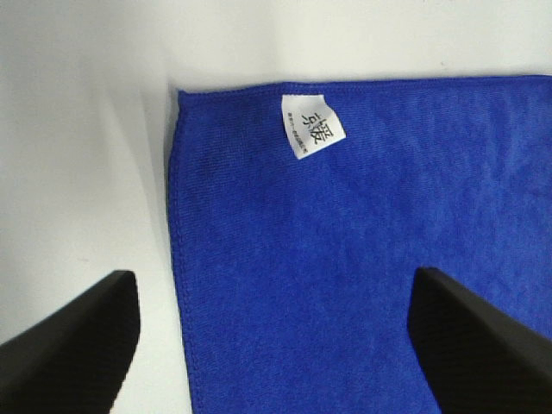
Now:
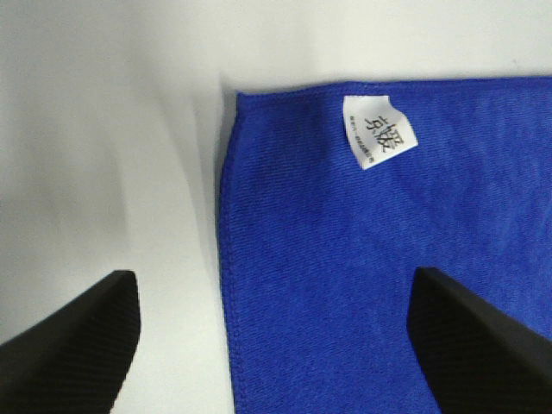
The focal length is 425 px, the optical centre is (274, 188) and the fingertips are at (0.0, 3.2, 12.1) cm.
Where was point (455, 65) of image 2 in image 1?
[385, 67]
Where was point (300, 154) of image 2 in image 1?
[243, 147]
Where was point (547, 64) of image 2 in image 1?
[473, 66]
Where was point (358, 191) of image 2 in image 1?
[298, 180]
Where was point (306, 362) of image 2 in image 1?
[255, 337]
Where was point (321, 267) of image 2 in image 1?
[266, 250]
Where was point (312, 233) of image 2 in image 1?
[257, 218]
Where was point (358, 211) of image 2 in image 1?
[299, 199]
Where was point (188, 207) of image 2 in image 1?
[140, 193]
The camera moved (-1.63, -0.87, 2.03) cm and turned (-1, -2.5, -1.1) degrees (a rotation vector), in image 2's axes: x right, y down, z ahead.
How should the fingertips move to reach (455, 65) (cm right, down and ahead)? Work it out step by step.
In image 1: (385, 67)
Lens distortion: small
Without the rotation = (385, 67) rotated by (1, 2.5, 1.1) degrees = (408, 60)
Shift in x = 408 - 455 = -47 px
Pixels from centre = 408 - 274 = 134 px
Depth = (focal length * move right - pixels from centre * move ahead) / shift = (425 * (-1.63) - 134 * 2.03) / (-47) = (-692.75 - 272.02) / (-47) = -964.77 / (-47) = 20.5 cm
Right of the camera = (x - centre x) * depth / focal length = (455 - 274) * 20.5 / 425 = 8.7 cm
Down from the camera = (y - centre y) * depth / focal length = (65 - 188) * 20.5 / 425 = -5.9 cm
Offset = (right, down, depth) - fingertips = (8.7, -5.9, 20.5) - (0.0, 3.2, 12.1) = (8.7, -9.1, 8.4) cm
Would the fingertips close on that exact spot? no
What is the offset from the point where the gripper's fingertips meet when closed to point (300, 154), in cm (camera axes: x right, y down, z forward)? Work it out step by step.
In image 1: (243, 147)
Lens distortion: small
Without the rotation = (243, 147) rotated by (1, 2.5, 1.1) degrees = (262, 139)
Shift in x = 262 - 300 = -38 px
Pixels from centre = 262 - 274 = -12 px
Depth = (focal length * move right - pixels from centre * move ahead) / shift = (425 * (-1.63) - (-12) * 2.03) / (-38) = (-692.75 - (-24.36)) / (-38) = -668.39 / (-38) = 17.6 cm
Right of the camera = (x - centre x) * depth / focal length = (300 - 274) * 17.6 / 425 = 1.1 cm
Down from the camera = (y - centre y) * depth / focal length = (154 - 188) * 17.6 / 425 = -1.4 cm
Offset = (right, down, depth) - fingertips = (1.1, -1.4, 17.6) - (0.0, 3.2, 12.1) = (1.1, -4.6, 5.5) cm
Would the fingertips close on that exact spot? no
